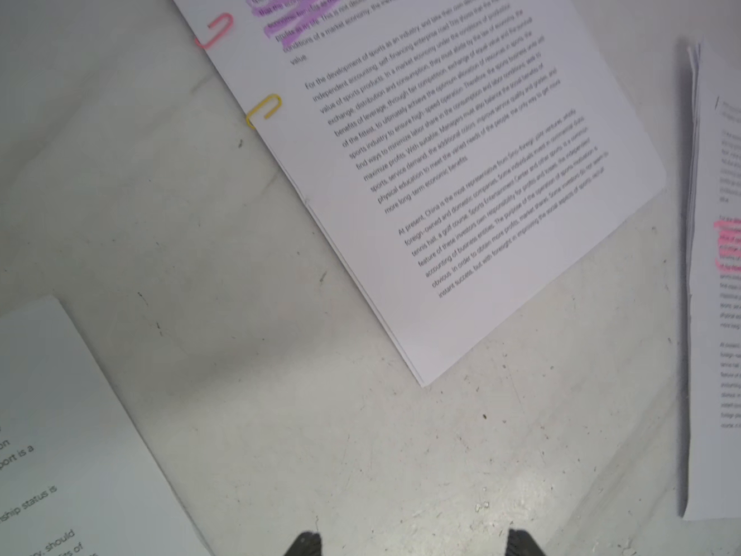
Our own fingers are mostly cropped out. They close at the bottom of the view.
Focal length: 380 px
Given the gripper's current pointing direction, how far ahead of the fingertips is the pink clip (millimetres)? 154 mm.
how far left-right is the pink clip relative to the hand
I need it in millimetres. 98 mm to the left.
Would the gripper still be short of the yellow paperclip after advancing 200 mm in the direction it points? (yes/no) No.
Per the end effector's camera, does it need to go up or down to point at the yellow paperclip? Up.
